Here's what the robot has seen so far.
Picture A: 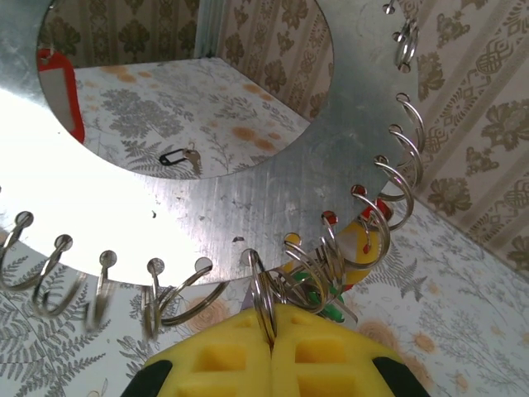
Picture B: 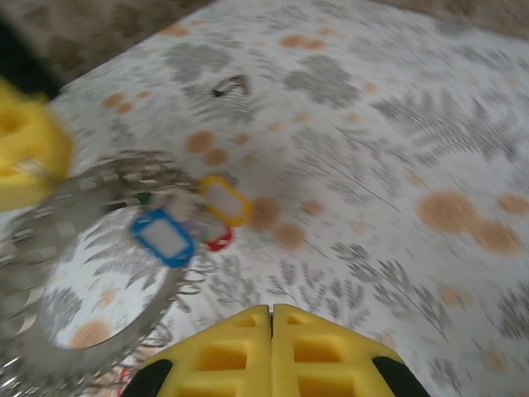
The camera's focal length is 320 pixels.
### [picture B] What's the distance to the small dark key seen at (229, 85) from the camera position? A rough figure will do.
478 mm

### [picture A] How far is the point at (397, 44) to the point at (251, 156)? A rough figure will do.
417 mm

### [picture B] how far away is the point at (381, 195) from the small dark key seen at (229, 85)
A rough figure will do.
287 mm

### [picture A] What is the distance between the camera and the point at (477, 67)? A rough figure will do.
446 mm

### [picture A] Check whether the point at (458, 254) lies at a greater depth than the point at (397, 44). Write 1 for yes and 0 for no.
1

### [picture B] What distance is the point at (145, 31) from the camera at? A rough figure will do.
708 mm

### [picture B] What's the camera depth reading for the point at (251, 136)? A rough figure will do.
402 mm

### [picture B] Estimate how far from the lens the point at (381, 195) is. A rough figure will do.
312 mm

